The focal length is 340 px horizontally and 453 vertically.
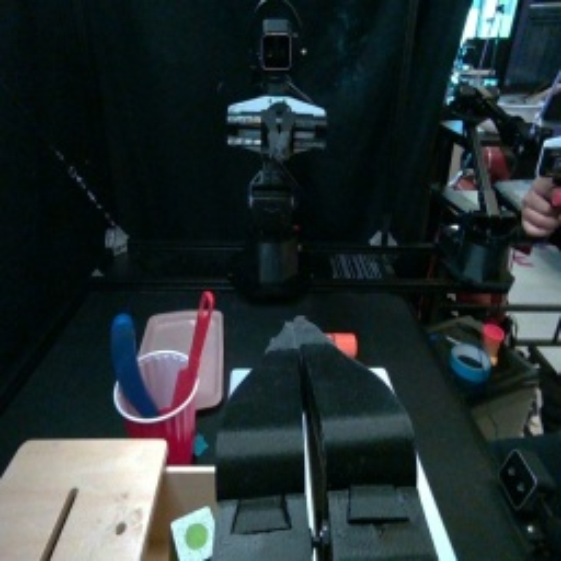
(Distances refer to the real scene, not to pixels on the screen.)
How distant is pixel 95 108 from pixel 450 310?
119.6 cm

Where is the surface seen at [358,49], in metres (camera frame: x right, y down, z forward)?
(0.177, -0.407, 0.766)

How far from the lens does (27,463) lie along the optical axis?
314mm

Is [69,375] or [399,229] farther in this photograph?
[399,229]

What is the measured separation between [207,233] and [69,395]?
46.9 cm

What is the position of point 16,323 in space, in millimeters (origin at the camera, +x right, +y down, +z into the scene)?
(-442, 46, 559)

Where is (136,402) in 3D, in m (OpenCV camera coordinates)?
(-0.169, 0.102, 0.394)

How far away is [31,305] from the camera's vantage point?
0.591m

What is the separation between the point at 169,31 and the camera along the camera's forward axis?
745 mm

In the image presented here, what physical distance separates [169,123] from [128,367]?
57.0 centimetres

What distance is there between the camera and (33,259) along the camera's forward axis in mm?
595

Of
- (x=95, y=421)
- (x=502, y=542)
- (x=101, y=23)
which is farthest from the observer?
(x=101, y=23)

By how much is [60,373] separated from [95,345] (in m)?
0.066

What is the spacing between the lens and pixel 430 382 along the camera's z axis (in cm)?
53.9

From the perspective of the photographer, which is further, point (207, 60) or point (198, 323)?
point (207, 60)

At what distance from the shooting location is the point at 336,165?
0.832 m

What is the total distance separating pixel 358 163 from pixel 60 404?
71.0 cm

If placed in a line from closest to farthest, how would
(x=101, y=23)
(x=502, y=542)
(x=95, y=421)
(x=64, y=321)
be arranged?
(x=502, y=542)
(x=95, y=421)
(x=64, y=321)
(x=101, y=23)

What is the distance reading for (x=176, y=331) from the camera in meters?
0.622

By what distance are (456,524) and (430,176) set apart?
1.994 feet

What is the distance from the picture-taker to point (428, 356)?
584mm

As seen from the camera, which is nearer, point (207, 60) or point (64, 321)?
point (64, 321)

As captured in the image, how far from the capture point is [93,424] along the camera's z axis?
47.4cm
